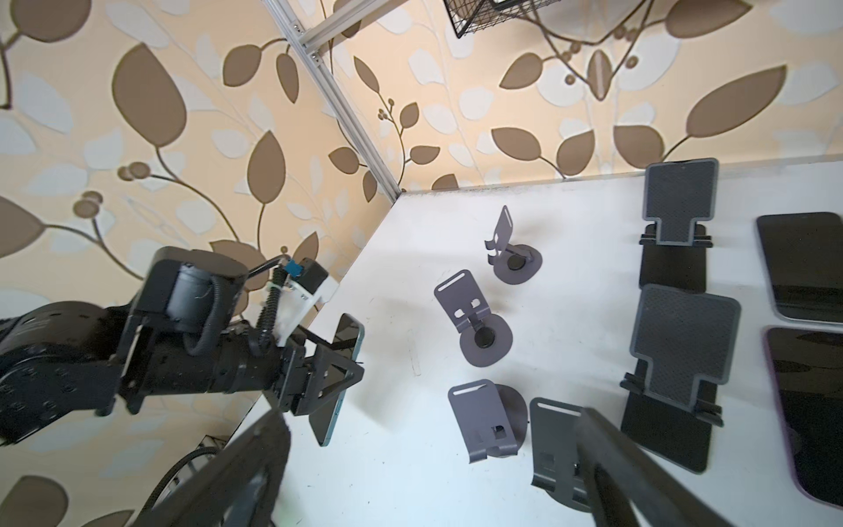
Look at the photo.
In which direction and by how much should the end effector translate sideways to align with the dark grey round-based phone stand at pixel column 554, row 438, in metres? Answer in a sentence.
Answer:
The arm's lateral step to align the jaws with the dark grey round-based phone stand at pixel column 554, row 438 is 0.12 metres to the right.
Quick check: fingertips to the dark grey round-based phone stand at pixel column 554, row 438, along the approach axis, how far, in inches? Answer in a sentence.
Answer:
The forward distance from the fingertips along the gripper's pointing direction to the dark grey round-based phone stand at pixel column 554, row 438 is 5 inches.
